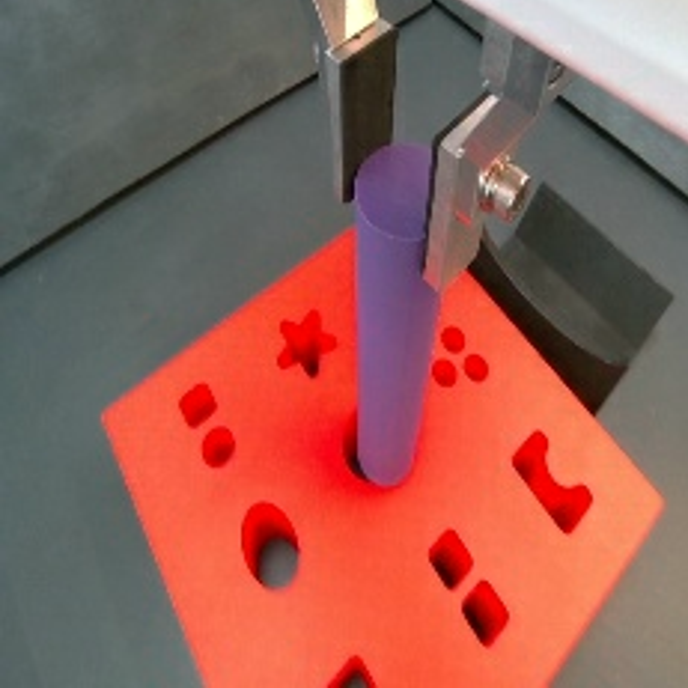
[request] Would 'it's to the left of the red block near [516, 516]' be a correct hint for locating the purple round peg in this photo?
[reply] Yes.
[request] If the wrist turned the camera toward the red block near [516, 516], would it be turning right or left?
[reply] Right.
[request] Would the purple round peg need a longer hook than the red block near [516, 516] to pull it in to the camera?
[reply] No.
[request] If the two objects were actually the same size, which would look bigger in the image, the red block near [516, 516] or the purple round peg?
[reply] The purple round peg.
